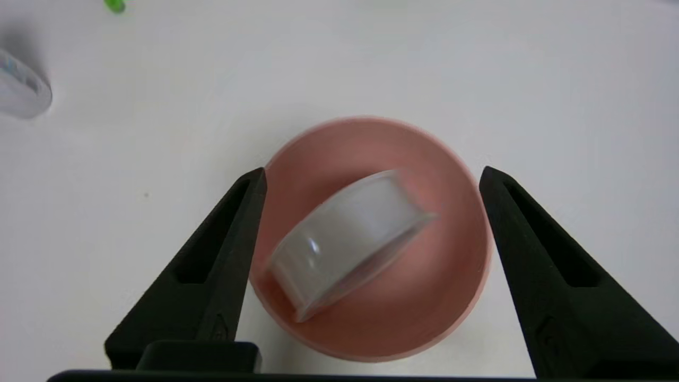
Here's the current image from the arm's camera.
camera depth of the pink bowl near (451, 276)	238 millimeters
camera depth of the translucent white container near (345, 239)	183 millimeters
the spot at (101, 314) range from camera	261 millimeters
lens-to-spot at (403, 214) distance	192 millimeters
